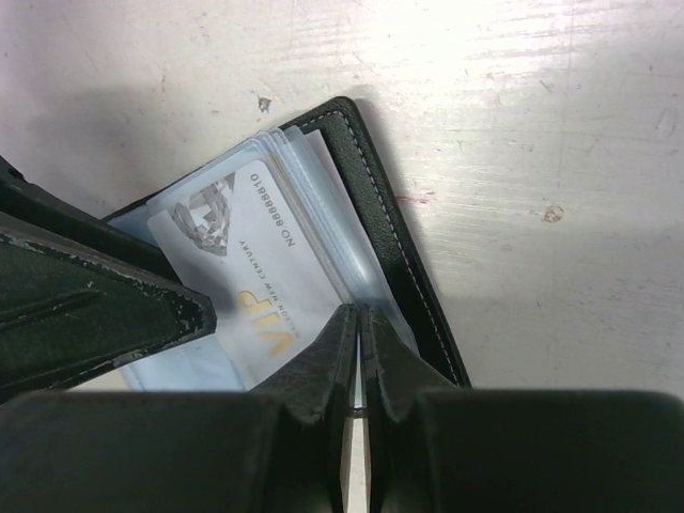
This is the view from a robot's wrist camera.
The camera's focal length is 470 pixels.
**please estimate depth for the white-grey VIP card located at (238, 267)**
0.153 m.

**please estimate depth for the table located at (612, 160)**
0.111 m.

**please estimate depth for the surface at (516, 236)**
0.127 m.

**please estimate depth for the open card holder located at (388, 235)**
0.137 m.

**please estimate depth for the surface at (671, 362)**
0.119 m.

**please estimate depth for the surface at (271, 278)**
0.150 m.

